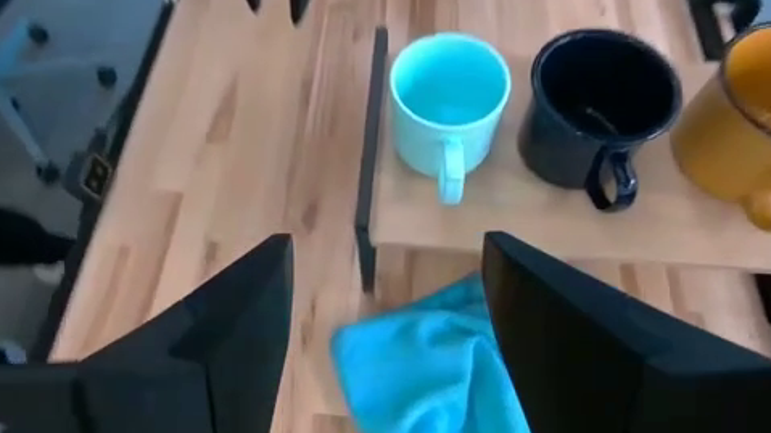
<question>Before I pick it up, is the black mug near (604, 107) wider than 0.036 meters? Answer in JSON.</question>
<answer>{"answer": true}</answer>
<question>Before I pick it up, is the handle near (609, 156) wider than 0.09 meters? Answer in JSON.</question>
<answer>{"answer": false}</answer>
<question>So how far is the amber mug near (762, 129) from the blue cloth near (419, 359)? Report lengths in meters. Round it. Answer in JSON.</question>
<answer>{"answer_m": 0.32}</answer>
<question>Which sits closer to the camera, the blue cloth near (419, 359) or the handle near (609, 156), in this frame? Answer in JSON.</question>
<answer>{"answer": "handle"}</answer>
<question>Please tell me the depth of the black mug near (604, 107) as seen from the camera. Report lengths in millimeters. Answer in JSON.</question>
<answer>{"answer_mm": 421}</answer>
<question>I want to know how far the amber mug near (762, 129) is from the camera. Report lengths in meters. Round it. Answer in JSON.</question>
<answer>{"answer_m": 0.34}</answer>
